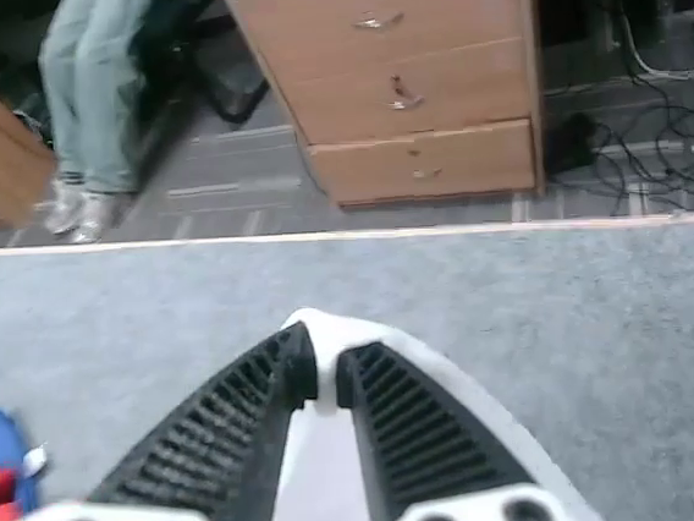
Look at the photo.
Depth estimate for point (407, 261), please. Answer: 39.9 centimeters
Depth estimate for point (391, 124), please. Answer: 113.2 centimeters
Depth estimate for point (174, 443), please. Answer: 9.3 centimeters
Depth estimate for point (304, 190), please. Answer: 150.2 centimeters
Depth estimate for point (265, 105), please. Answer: 180.2 centimeters
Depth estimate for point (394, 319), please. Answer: 37.5 centimeters
